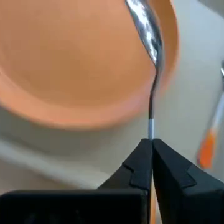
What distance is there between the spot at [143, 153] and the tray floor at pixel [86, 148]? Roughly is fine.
Around 163 millimetres
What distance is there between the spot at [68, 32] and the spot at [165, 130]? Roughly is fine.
Around 174 millimetres
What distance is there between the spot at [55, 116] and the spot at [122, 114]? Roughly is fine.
Around 71 millimetres
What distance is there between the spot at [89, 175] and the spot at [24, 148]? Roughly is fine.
Around 76 millimetres
